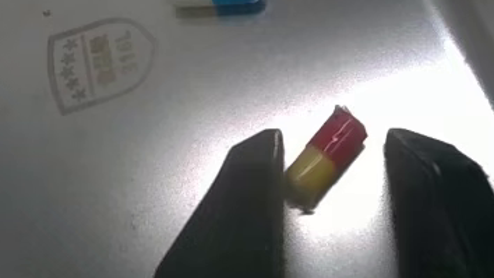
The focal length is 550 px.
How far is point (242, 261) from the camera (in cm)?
6.7
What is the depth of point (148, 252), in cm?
10.1
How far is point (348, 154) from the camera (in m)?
0.103
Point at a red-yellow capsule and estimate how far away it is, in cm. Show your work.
Position in the image: (324, 155)
Edge pixels: (289, 203), (356, 119)
Apparent span = √((356 − 289)² + (203 − 119)²) = 107 px
Actual span ≈ 2.0 cm
Distance = focal length × actual span ÷ apparent span = 550 × 2.0 ÷ 107 = 10.3 cm
